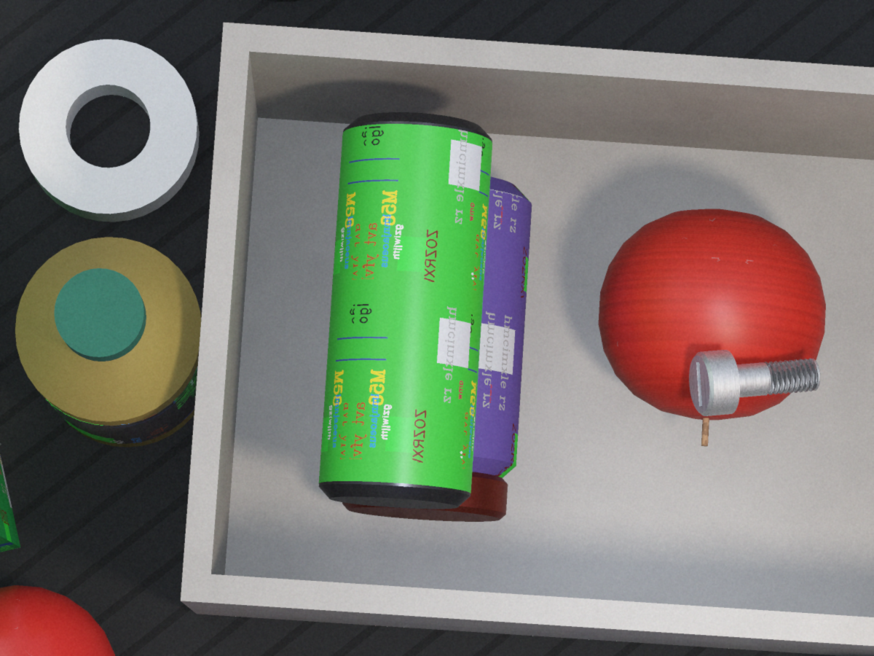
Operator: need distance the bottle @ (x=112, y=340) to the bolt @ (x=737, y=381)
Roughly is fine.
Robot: ~9 in.
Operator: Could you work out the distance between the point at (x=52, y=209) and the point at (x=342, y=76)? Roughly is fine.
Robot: ~6 in.
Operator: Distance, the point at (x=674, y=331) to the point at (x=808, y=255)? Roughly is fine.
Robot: ~3 in.
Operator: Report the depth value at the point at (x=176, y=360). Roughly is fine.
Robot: ~42 in.
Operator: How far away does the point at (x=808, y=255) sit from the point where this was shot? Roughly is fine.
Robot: ~45 in.
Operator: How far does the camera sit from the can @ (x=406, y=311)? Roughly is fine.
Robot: ~42 in.
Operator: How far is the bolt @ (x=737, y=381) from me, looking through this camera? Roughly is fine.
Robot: ~43 in.
